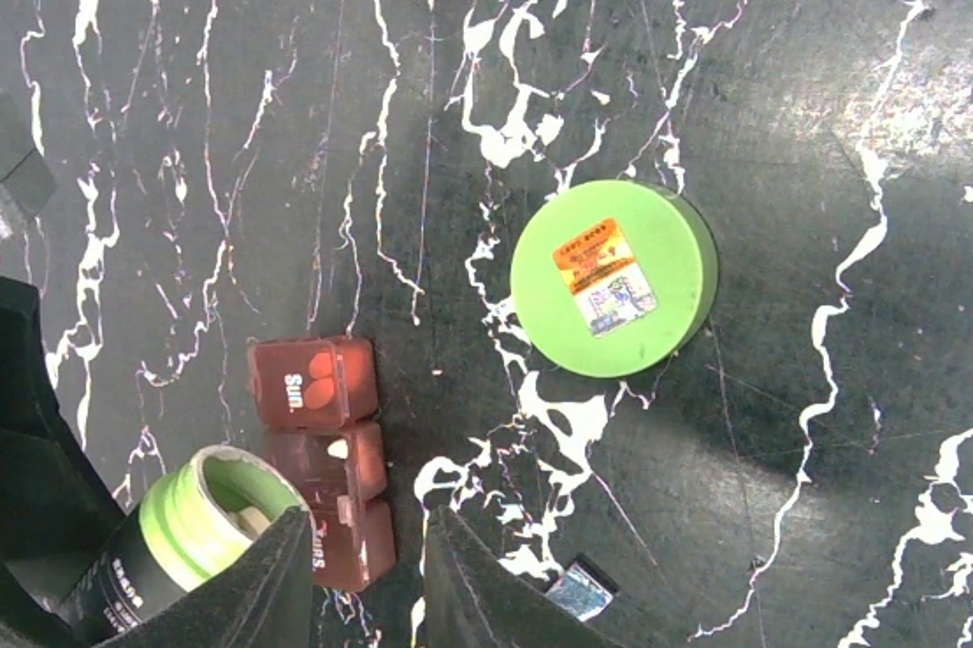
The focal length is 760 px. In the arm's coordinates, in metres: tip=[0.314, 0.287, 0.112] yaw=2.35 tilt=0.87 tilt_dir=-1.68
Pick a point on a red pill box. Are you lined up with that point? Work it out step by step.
Red pill box: pixel (315, 387)
Going straight down, the gripper lands at: (559, 427)
Error right in the picture ≈ -0.074 m
Error up in the picture ≈ 0.007 m
Picture right, in the arm's axes = (cos(yaw), sin(yaw)) = (cos(2.35), sin(2.35)) = (-0.703, 0.711)
Picture up, in the arm's axes = (-sin(yaw), cos(yaw)) = (-0.711, -0.703)
Move = error right × picture right + error up × picture up = -0.074 × (-0.703, 0.711) + 0.007 × (-0.711, -0.703) = (0.047, -0.058) m
Goal = tip + move = (0.314, 0.287) + (0.047, -0.058) = (0.361, 0.229) m
Length of the move = √(0.047² + (-0.058)²) = 0.075 m
Lined up (within 0.02 m)? 0.075 ≥ 0.02, so no
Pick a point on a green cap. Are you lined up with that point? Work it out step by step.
Green cap: pixel (613, 255)
Going straight down, the gripper lands at: (559, 427)
Error right in the picture ≈ 0.019 m
Error up in the picture ≈ 0.050 m
Picture right, in the arm's axes = (cos(yaw), sin(yaw)) = (cos(2.35), sin(2.35)) = (-0.703, 0.711)
Picture up, in the arm's axes = (-sin(yaw), cos(yaw)) = (-0.711, -0.703)
Move = error right × picture right + error up × picture up = 0.019 × (-0.703, 0.711) + 0.050 × (-0.711, -0.703) = (-0.049, -0.022) m
Goal = tip + move = (0.314, 0.287) + (-0.049, -0.022) = (0.265, 0.265) m
Length of the move = √((-0.049)² + (-0.022)²) = 0.054 m
Lined up (within 0.02 m)? 0.054 ≥ 0.02, so no
